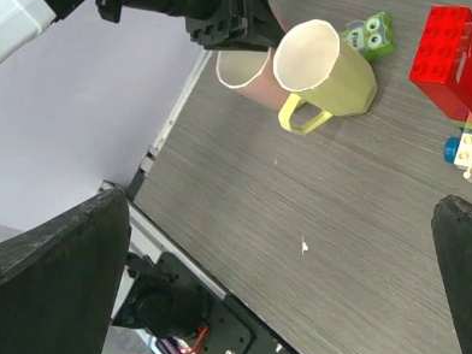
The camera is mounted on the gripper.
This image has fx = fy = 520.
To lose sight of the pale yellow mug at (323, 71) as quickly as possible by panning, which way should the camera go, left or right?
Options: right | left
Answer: left
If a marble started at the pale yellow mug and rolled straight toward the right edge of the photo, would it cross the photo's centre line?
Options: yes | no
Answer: no
